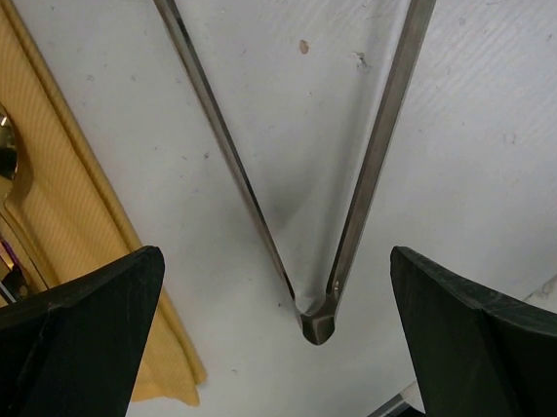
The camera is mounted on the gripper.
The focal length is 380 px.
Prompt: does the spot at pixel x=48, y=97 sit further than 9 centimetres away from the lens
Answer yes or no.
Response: Yes.

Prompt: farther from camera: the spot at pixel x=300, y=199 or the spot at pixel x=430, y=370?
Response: spot at pixel x=300, y=199

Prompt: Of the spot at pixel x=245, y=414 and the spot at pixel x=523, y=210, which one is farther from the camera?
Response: spot at pixel x=245, y=414

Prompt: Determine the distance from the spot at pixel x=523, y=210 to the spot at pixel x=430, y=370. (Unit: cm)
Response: 14.5

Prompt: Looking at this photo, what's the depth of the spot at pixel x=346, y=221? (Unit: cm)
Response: 21.2

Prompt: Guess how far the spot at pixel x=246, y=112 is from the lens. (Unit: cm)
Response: 18.4

